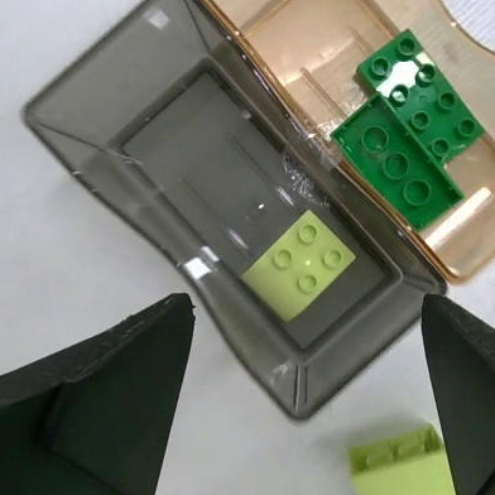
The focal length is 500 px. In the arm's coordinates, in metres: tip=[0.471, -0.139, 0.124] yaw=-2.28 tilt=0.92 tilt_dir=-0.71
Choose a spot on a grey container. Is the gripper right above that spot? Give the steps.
Grey container: pixel (163, 120)
Spot straight below the gripper: (310, 291)
Error right in the picture ≈ -0.074 m
Error up in the picture ≈ 0.086 m
Picture right, in the arm's axes = (cos(yaw), sin(yaw)) = (cos(-2.28), sin(-2.28)) = (-0.651, -0.759)
Picture up, in the arm's axes = (-sin(yaw), cos(yaw)) = (0.759, -0.651)
Move = error right × picture right + error up × picture up = -0.074 × (-0.651, -0.759) + 0.086 × (0.759, -0.651) = (0.113, 0.000) m
Target = tip + move = (0.471, -0.139) + (0.113, 0.000) = (0.584, -0.139) m
Distance to move = √(0.113² + 0.000²) = 0.113 m
Lined up (within 0.02 m)? 0.113 ≥ 0.02, so no
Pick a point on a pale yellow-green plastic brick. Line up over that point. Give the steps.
Pale yellow-green plastic brick: pixel (310, 256)
Spot straight below the gripper: (310, 291)
Error right in the picture ≈ 0.001 m
Error up in the picture ≈ 0.016 m
Picture right, in the arm's axes = (cos(yaw), sin(yaw)) = (cos(-2.28), sin(-2.28)) = (-0.651, -0.759)
Picture up, in the arm's axes = (-sin(yaw), cos(yaw)) = (0.759, -0.651)
Move = error right × picture right + error up × picture up = 0.001 × (-0.651, -0.759) + 0.016 × (0.759, -0.651) = (0.011, -0.011) m
Target = tip + move = (0.471, -0.139) + (0.011, -0.011) = (0.482, -0.150) m
Distance to move = √(0.011² + (-0.011)²) = 0.016 m
Lined up to begin with (within 0.02 m)? 0.016 < 0.02, so yes
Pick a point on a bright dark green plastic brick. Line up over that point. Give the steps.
Bright dark green plastic brick: pixel (374, 137)
Spot straight below the gripper: (310, 291)
Error right in the picture ≈ 0.031 m
Error up in the picture ≈ 0.074 m
Picture right, in the arm's axes = (cos(yaw), sin(yaw)) = (cos(-2.28), sin(-2.28)) = (-0.651, -0.759)
Picture up, in the arm's axes = (-sin(yaw), cos(yaw)) = (0.759, -0.651)
Move = error right × picture right + error up × picture up = 0.031 × (-0.651, -0.759) + 0.074 × (0.759, -0.651) = (0.036, -0.072) m
Target = tip + move = (0.471, -0.139) + (0.036, -0.072) = (0.507, -0.211) m
Distance to move = √(0.036² + (-0.072)²) = 0.080 m
Lined up to begin with (within 0.02 m)? 0.080 ≥ 0.02, so no
